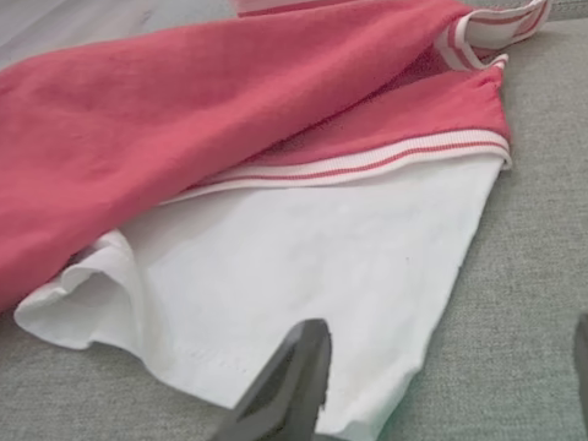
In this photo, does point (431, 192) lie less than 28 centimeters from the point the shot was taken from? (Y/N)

Y

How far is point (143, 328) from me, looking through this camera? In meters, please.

0.188 meters

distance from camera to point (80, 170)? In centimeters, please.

23.8 centimeters

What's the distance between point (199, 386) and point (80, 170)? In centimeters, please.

10.5 centimeters

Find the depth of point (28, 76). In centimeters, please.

26.2 centimeters

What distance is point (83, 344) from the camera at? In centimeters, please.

19.4 centimeters

